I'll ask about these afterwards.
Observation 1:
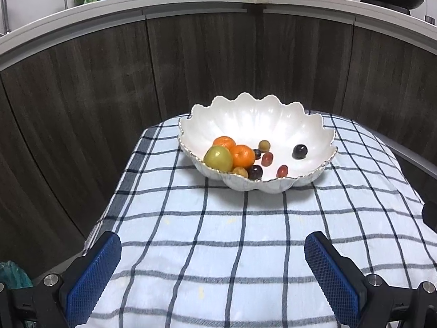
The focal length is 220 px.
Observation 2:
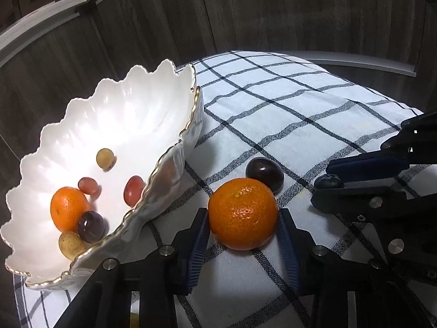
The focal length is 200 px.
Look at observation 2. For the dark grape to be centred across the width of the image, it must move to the right.
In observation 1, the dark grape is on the right.
